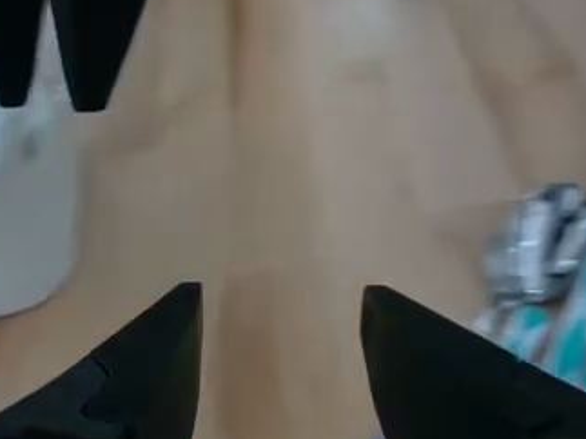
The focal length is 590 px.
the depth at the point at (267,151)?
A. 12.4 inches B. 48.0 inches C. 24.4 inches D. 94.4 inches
A.

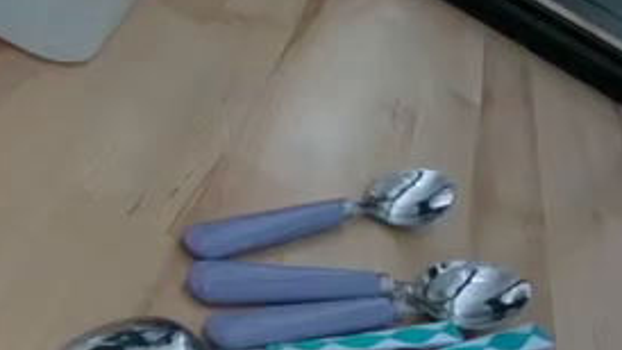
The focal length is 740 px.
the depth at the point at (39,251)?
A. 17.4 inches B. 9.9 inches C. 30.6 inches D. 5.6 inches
B.

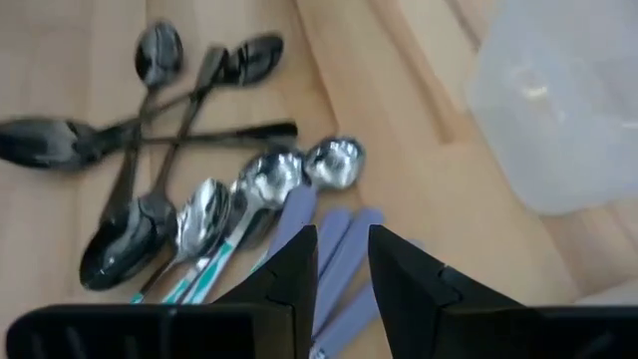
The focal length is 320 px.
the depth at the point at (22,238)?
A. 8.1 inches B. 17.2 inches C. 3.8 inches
A.

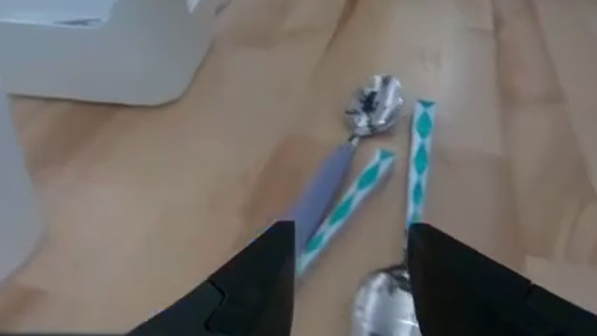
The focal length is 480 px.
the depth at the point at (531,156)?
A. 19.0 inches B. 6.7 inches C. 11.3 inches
C.

